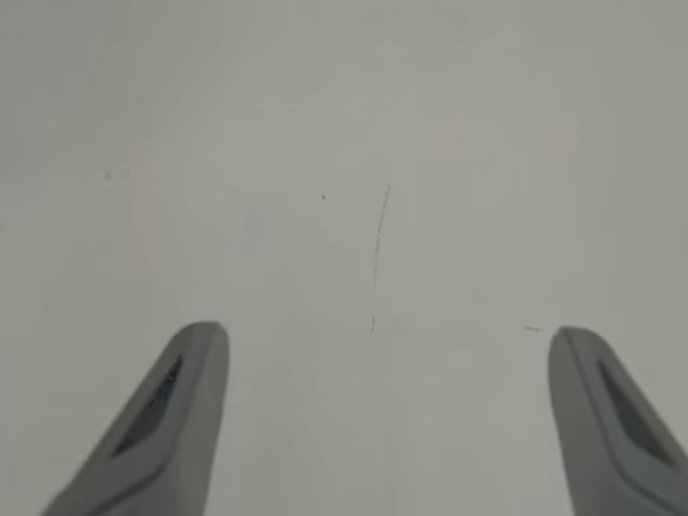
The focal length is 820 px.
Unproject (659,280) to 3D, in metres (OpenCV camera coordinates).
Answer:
(0.137, 0.010, 0.345)

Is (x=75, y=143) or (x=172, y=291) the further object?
(x=75, y=143)

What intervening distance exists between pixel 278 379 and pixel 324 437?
30 millimetres

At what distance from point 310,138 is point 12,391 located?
0.556 feet

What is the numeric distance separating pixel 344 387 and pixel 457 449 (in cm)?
5.0

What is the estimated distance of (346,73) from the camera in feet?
1.311

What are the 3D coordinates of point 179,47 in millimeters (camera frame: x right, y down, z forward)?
(-83, -108, 409)

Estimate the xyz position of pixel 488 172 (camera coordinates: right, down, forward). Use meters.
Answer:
(0.068, -0.040, 0.371)

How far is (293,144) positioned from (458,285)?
0.341ft

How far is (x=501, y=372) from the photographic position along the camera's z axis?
0.327 metres

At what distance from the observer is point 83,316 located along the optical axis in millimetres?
341

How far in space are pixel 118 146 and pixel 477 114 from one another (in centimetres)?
17.3

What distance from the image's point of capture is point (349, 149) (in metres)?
0.379

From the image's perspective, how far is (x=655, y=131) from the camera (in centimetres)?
38.1

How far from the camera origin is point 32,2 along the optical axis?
42.4 cm

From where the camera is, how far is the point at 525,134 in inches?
15.00

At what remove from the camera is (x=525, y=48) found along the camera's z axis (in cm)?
40.7

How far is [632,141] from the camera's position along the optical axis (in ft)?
1.242

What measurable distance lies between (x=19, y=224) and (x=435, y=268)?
187mm
